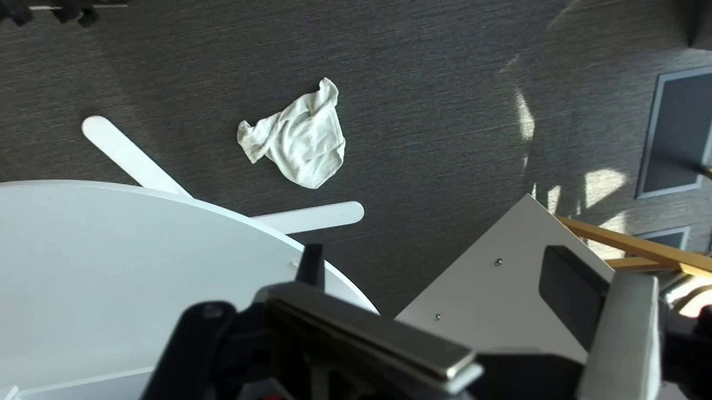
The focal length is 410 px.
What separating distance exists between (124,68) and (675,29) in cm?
165.5

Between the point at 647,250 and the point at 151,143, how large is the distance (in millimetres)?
1490

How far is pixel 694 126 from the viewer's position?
1.430 m

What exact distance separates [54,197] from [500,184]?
1.287 m

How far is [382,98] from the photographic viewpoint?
1.261m

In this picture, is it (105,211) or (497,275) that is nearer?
(497,275)

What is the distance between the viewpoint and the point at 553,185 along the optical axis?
1470 mm

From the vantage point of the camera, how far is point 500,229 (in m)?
0.491

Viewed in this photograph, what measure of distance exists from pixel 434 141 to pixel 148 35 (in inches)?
35.07

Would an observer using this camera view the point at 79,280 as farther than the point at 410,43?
No

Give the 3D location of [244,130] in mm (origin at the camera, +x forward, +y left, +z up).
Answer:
(1235, 345, 217)

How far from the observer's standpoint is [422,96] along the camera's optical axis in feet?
4.174

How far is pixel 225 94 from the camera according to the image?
1203 mm

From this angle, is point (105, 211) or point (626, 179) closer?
point (105, 211)

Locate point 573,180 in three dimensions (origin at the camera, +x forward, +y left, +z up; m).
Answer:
(1.471, -0.775, 0.077)

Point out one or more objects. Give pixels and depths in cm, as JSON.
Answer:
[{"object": "white cloth", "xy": [302, 135], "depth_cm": 126.7}]

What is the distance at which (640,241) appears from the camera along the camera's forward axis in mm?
1199

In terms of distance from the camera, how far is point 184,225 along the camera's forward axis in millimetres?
536
